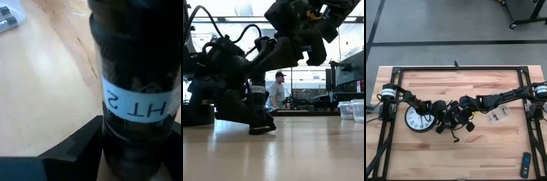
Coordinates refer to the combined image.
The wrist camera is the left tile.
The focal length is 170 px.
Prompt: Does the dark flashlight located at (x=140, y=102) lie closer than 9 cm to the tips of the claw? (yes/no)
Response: Yes

